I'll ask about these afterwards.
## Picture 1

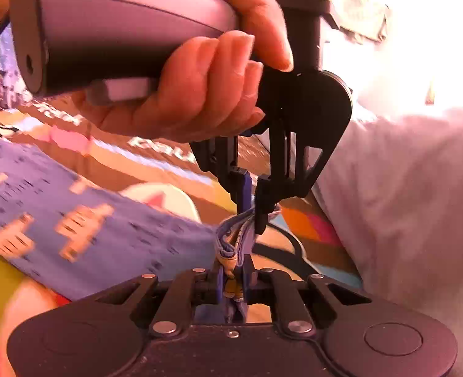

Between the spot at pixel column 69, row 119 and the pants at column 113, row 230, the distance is 468 millimetres.
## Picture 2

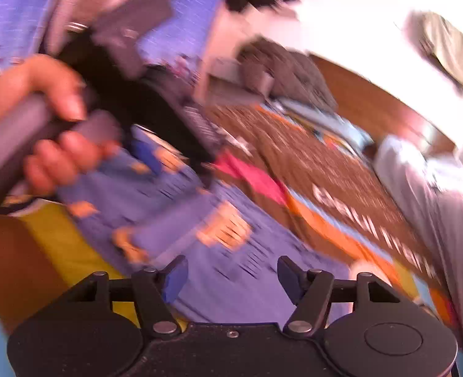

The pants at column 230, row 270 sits 208 millimetres from the camera.
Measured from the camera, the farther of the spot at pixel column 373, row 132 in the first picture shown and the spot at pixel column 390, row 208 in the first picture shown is the spot at pixel column 373, row 132 in the first picture shown.
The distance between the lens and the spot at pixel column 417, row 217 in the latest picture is 572 millimetres.
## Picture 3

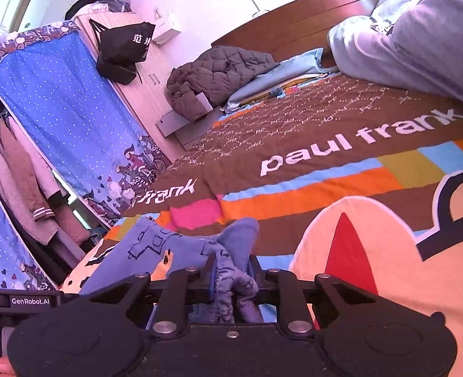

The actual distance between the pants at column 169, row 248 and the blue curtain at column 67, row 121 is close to 1118 millimetres.
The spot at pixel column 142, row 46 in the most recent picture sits 1164 millimetres from the camera.
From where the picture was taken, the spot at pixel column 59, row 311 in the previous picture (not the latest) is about 48 millimetres away.
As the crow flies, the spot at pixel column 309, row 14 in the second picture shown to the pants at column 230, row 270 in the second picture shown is 2103 millimetres.
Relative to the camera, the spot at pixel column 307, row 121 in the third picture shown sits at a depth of 554 millimetres.
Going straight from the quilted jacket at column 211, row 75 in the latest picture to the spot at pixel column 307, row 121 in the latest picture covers 947 millimetres.
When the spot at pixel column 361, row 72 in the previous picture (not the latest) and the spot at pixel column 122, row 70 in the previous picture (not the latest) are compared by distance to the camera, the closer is the spot at pixel column 122, row 70 in the previous picture (not the latest).
